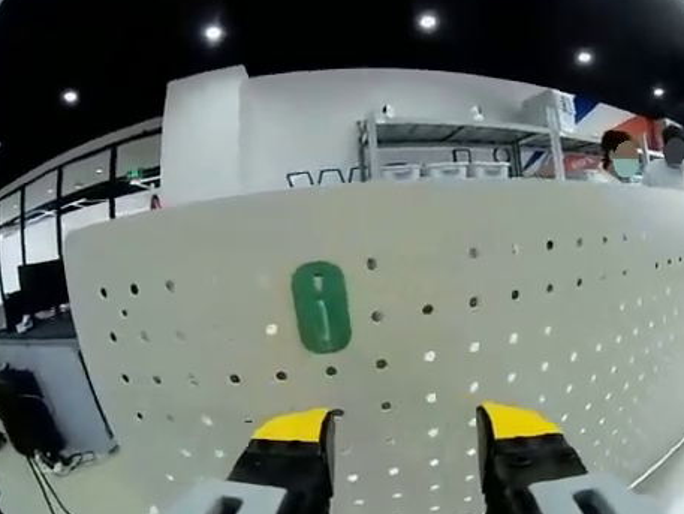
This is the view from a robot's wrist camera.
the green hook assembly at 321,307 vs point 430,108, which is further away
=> point 430,108
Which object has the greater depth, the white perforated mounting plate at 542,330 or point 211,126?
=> point 211,126
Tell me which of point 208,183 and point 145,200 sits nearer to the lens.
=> point 208,183
